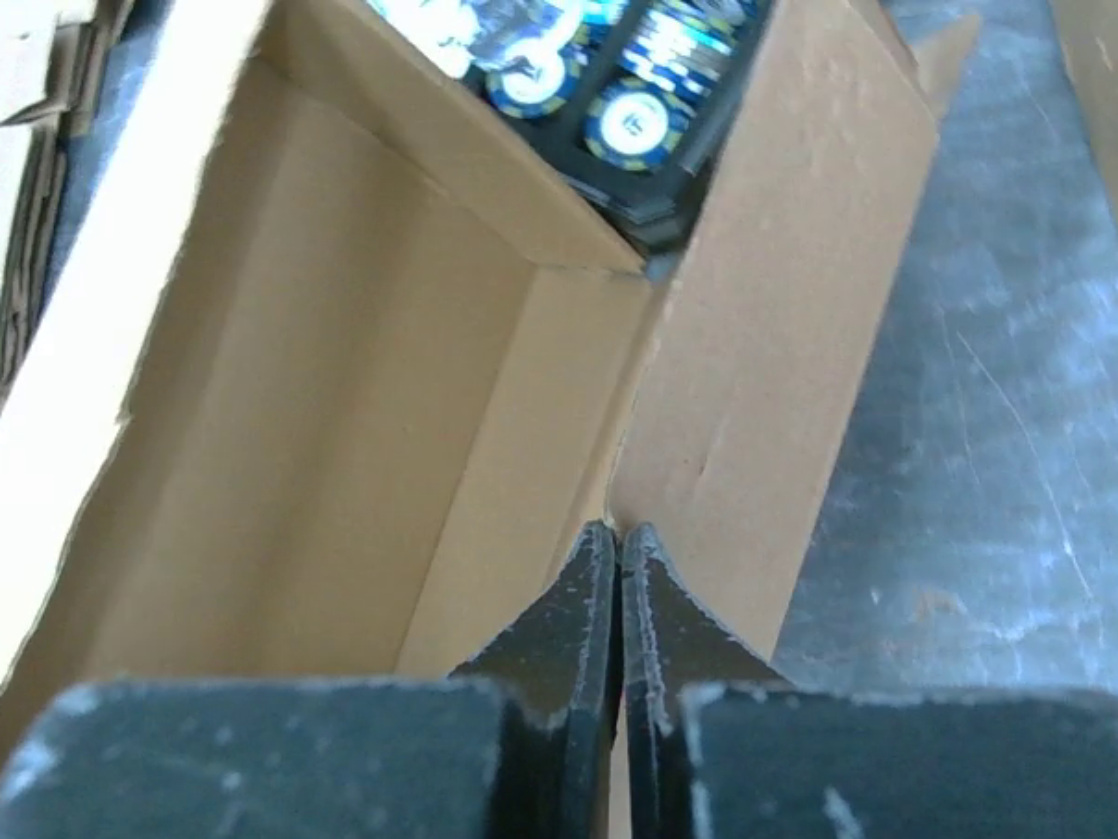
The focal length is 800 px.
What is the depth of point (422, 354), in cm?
30.7
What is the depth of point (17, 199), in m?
0.448
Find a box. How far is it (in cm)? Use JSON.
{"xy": [367, 375], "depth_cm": 28.8}
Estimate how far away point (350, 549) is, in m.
0.301
